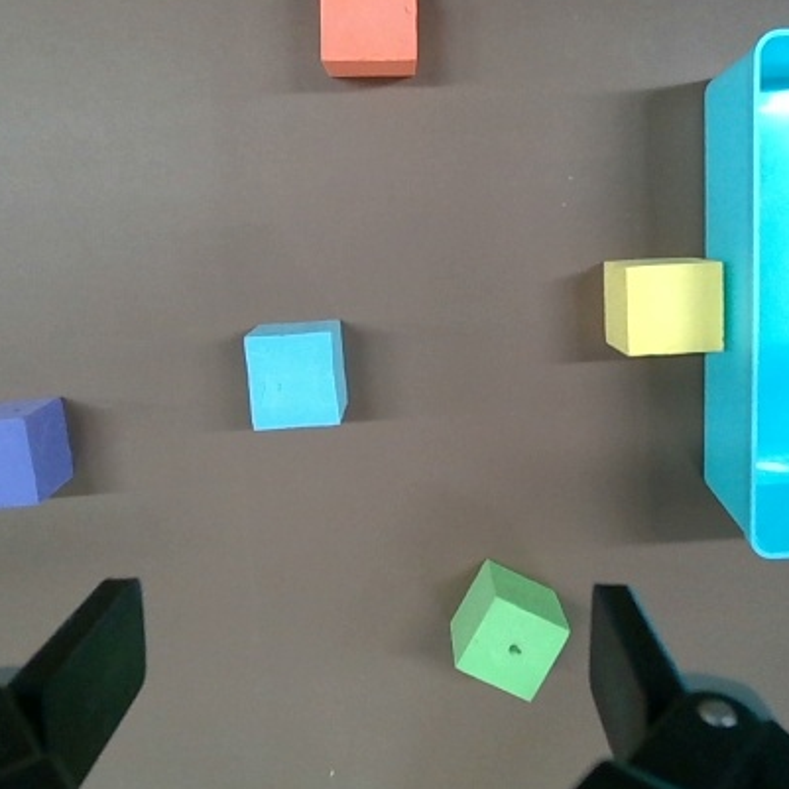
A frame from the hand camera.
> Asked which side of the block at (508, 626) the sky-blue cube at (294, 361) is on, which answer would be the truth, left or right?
Left
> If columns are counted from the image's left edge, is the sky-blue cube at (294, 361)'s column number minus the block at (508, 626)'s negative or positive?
Negative
